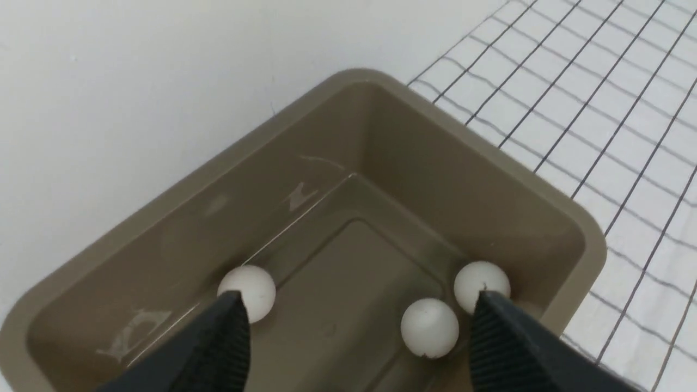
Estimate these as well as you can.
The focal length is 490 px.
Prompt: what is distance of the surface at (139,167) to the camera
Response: ~27.3 centimetres

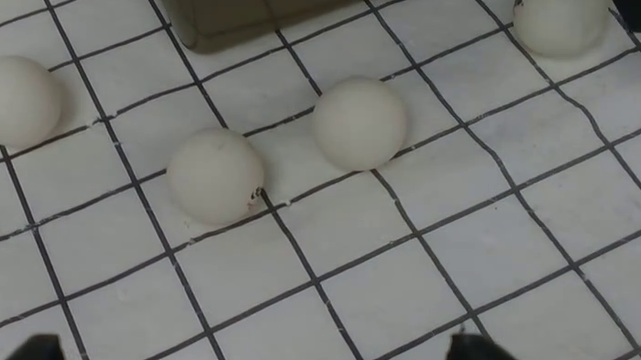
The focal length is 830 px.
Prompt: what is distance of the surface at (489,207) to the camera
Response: ~36.2 centimetres

